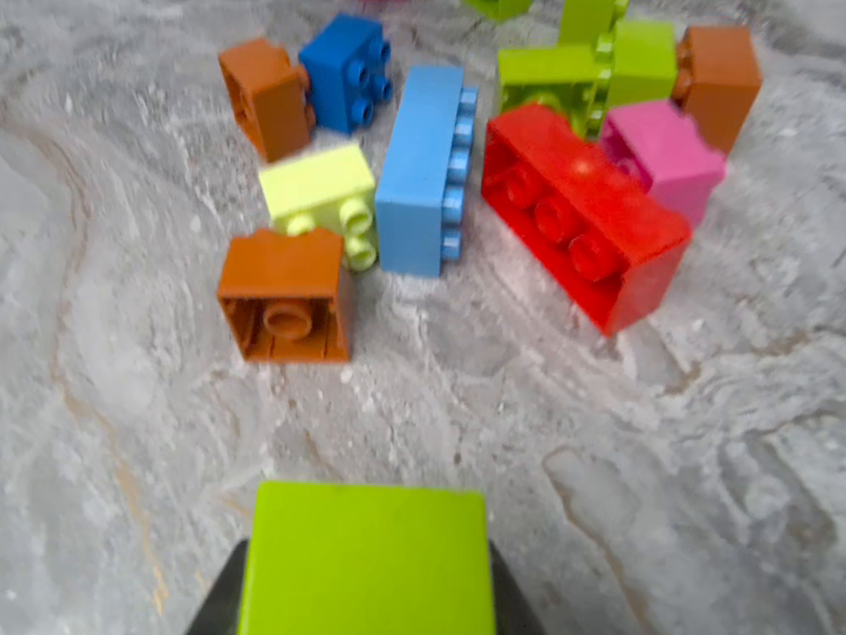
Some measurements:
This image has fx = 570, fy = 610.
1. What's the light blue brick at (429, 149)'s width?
Approx. 2.4 cm
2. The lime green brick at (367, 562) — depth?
Approx. 7.3 cm
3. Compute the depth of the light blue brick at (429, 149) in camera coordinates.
Approx. 16.9 cm
